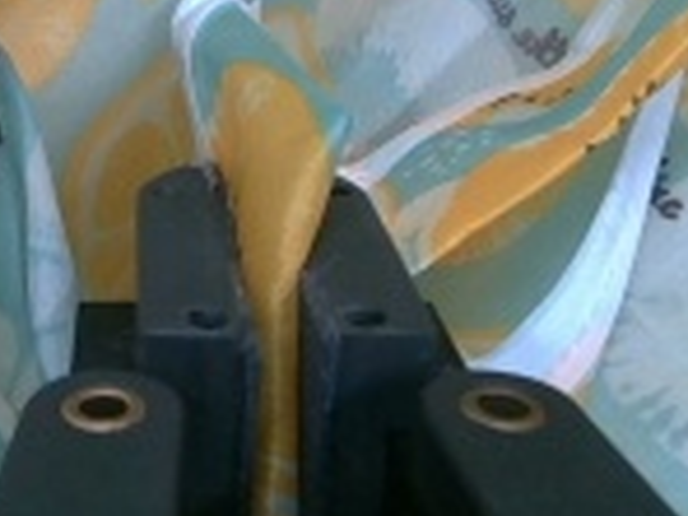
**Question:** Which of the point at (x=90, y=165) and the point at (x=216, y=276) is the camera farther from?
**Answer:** The point at (x=90, y=165)

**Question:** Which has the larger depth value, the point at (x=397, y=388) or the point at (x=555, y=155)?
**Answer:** The point at (x=555, y=155)

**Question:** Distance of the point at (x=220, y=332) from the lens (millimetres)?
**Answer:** 77 mm

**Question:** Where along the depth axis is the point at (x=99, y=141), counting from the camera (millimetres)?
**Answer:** 108 mm

